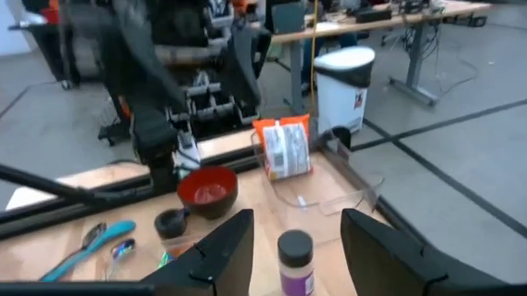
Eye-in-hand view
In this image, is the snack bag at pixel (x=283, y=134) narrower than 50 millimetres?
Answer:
no
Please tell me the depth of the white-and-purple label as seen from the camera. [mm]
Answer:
389 millimetres
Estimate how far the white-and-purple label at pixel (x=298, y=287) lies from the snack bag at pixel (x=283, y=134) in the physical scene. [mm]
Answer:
308 millimetres
